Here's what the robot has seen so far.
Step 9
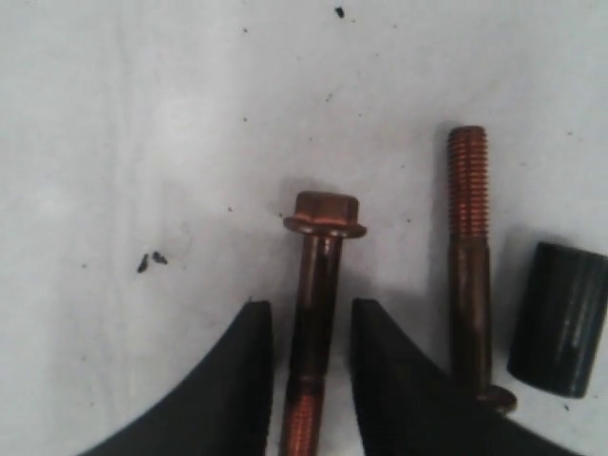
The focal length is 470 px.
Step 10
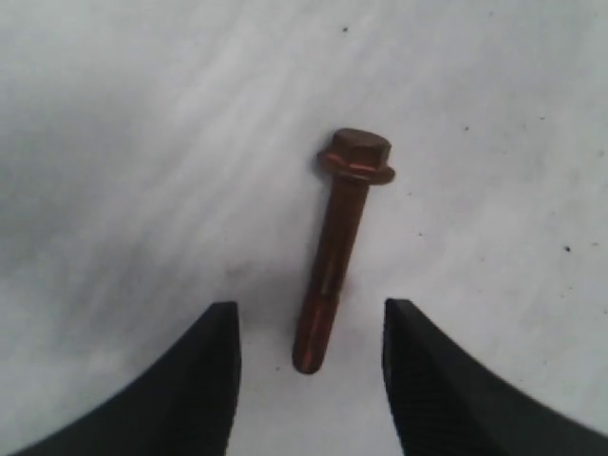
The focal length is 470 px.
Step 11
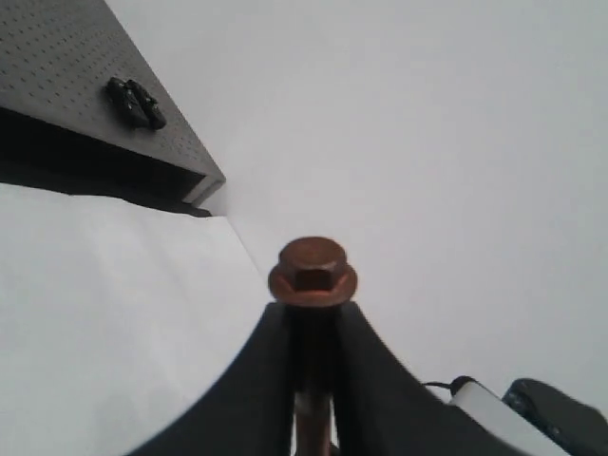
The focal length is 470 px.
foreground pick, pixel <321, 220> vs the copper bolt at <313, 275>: the copper bolt at <313, 275>
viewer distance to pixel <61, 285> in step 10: 11.3 centimetres
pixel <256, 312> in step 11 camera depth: 77.8 centimetres
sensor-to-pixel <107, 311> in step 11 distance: 49.8 centimetres
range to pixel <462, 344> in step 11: 74.0 centimetres
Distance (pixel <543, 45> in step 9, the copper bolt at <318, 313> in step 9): 9.0 centimetres
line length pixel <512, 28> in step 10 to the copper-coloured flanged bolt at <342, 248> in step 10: 8.5 centimetres
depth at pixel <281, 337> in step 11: 9.5 centimetres
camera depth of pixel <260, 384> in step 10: 14.9 centimetres
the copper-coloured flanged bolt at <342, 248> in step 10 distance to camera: 13.3 centimetres
